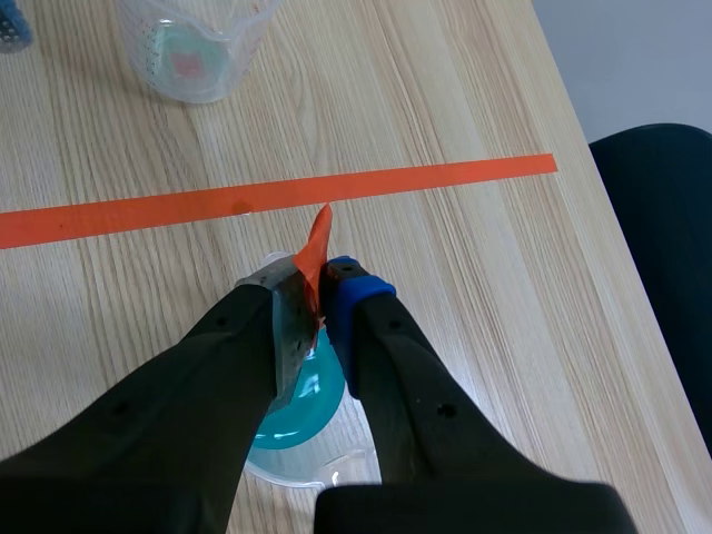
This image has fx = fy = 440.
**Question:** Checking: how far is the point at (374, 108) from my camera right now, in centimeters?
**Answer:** It's roughly 35.2 centimeters from the lens.

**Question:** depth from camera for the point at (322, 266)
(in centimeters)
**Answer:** It's roughly 12.8 centimeters from the lens.

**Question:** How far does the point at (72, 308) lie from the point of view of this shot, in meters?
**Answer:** I'd say 0.230 meters.

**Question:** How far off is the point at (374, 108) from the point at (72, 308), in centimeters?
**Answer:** Approximately 25.4 centimeters.

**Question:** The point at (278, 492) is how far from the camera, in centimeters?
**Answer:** 25.0 centimeters from the camera.

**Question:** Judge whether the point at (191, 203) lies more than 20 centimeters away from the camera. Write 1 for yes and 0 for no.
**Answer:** 1

